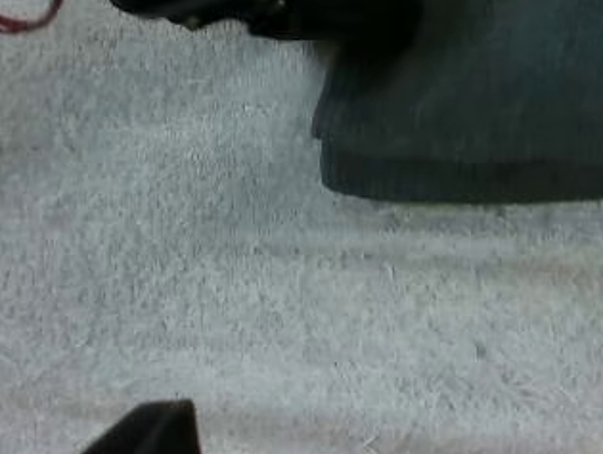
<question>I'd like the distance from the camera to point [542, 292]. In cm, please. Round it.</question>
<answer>Maybe 42 cm.</answer>
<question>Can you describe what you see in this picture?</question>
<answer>A pale grey, fuzzy, fabric-like surface fills most of the view, with a large dark grey object at the upper right, black parts at the top and bottom left edges, and a bit of something red in the top left corner.</answer>
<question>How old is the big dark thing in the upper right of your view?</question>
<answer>I can't tell its age from a photo.</answer>
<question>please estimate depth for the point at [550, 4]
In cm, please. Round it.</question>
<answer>Somewhere near 44 cm.</answer>
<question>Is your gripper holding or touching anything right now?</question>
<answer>I can't tell for sure, as no clear grip on an object is visible.</answer>
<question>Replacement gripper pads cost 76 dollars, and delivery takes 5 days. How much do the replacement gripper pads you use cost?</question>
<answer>76 dollars</answer>
